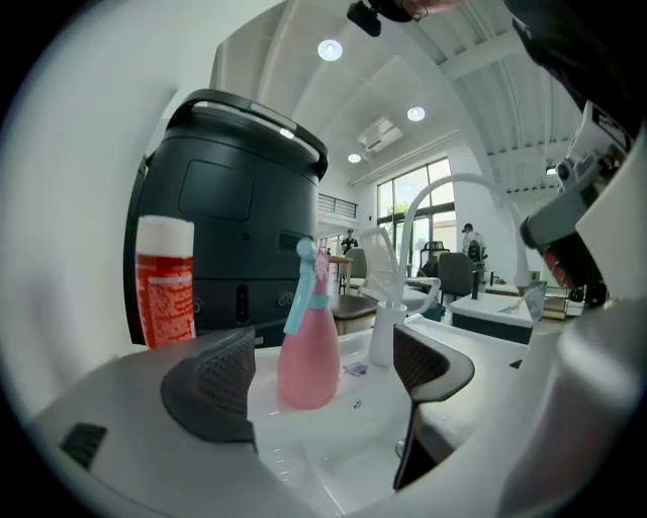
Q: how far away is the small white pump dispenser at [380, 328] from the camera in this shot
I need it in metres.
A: roughly 0.253 m
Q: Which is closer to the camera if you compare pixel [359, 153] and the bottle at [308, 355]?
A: the bottle at [308, 355]
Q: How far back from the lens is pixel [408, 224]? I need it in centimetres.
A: roughly 26.0 cm
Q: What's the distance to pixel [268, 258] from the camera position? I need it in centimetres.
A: roughly 37.3 cm
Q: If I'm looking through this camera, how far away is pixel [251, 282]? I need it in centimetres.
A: roughly 34.5 cm
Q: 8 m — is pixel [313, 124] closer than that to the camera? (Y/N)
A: Y
